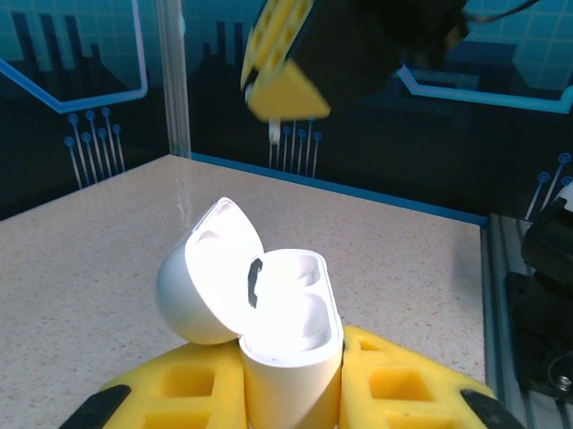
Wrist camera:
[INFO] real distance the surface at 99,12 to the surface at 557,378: 0.872m.
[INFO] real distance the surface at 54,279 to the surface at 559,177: 0.799m.
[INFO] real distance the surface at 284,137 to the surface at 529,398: 0.635m.
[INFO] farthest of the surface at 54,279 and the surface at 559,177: The surface at 559,177.
